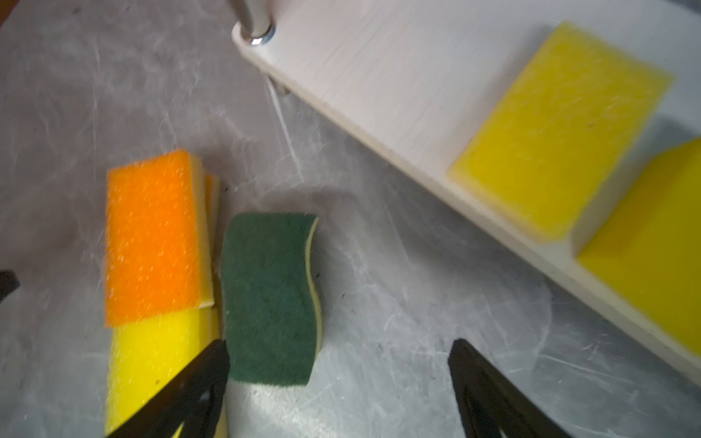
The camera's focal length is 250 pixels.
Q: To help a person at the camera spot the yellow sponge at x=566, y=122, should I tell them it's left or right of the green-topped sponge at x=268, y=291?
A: Right.
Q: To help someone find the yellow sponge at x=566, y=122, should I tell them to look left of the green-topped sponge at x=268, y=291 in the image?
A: No.
